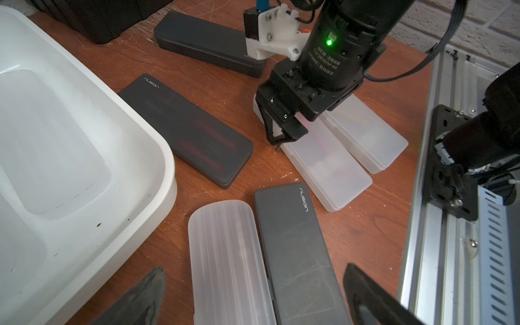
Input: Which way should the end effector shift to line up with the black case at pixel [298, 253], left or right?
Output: right
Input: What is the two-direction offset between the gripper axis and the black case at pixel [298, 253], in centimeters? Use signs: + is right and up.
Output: [4.5, -7.8]
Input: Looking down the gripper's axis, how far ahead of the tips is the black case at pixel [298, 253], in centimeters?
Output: 7.3
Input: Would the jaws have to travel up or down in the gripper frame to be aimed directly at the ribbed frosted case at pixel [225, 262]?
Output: down
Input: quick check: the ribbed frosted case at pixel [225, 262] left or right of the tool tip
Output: left
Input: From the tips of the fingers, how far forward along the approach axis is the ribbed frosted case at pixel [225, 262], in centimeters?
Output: 6.9
